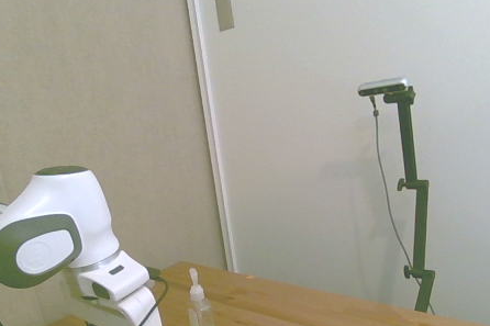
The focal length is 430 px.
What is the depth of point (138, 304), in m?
0.593
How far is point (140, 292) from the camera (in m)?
0.603
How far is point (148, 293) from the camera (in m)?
0.608
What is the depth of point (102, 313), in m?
0.645
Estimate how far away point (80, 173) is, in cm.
57.0
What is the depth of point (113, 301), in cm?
59.1
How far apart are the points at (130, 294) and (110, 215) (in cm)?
11.5
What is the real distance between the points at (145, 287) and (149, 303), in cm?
2.4
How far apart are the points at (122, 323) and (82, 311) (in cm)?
10.3
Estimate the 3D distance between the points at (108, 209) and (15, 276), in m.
0.149
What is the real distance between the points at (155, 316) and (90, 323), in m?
0.156
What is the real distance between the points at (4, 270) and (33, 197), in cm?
9.6
